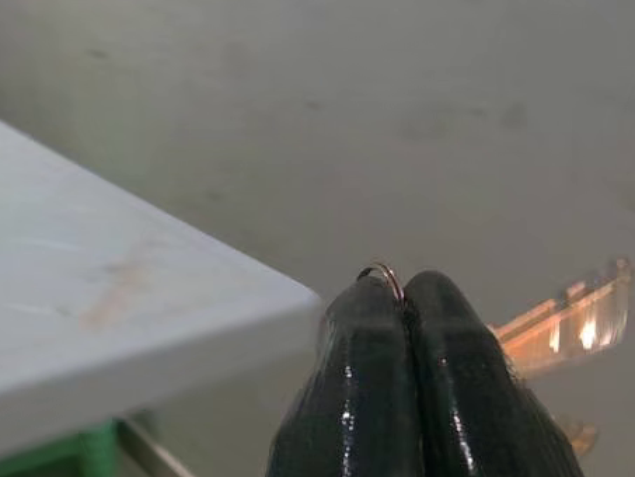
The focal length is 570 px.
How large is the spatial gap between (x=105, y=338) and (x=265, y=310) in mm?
124

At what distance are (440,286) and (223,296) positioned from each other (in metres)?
0.39

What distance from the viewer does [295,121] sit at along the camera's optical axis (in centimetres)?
82.5

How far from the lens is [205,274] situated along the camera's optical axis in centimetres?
49.7

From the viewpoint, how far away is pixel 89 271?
465mm

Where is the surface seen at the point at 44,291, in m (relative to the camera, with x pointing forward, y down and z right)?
(0.426, 0.039, -0.200)

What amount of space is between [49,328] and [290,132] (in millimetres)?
516

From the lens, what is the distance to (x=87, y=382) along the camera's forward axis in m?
0.36

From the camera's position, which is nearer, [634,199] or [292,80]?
[634,199]

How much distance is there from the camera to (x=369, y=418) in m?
0.06

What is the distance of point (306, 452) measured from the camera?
0.194 ft

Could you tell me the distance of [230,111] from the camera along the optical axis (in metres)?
0.91

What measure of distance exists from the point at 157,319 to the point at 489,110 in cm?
40.4

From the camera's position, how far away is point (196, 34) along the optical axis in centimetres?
93.7

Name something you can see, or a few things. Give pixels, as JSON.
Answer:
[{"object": "thin metal key ring", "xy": [384, 272]}]

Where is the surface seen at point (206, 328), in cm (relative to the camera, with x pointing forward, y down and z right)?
(41.8, 6.7, -8.1)

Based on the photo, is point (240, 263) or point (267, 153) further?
point (267, 153)

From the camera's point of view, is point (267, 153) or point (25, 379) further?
point (267, 153)
